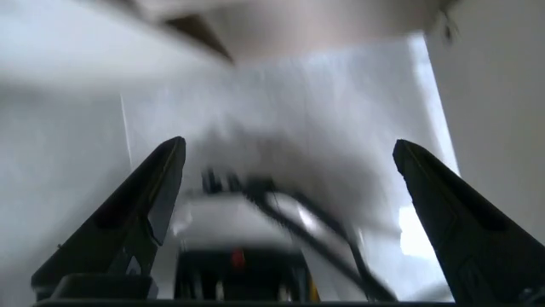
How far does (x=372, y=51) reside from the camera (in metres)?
0.658

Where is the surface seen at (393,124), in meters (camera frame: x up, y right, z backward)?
(0.068, 0.290, -0.659)

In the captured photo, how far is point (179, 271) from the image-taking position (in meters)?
0.577

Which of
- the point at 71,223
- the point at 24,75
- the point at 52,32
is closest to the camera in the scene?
the point at 52,32

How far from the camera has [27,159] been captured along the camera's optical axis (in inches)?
23.46

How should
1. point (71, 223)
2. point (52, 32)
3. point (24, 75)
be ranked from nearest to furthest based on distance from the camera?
point (52, 32), point (24, 75), point (71, 223)

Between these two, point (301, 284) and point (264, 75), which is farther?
point (264, 75)

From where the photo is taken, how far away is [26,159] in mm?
594

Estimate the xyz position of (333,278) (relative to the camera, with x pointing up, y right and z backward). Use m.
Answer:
(-0.224, 0.110, -0.498)

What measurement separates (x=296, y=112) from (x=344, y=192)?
0.774 ft

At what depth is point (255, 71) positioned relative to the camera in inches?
28.91

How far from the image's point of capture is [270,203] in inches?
19.88

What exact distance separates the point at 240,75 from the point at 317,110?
0.226m

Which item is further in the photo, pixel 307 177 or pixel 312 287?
pixel 307 177

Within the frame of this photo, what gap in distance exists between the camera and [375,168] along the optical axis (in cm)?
68.0

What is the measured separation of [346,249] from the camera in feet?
1.626

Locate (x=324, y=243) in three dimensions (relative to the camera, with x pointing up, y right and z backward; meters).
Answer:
(-0.159, 0.094, -0.491)

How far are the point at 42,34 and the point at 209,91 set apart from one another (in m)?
0.502

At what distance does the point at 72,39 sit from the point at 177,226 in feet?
1.241

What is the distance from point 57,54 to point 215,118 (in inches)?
17.91

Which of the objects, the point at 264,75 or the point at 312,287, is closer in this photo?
the point at 312,287

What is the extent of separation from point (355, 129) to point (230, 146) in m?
0.337

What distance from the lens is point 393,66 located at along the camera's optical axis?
2.119 ft
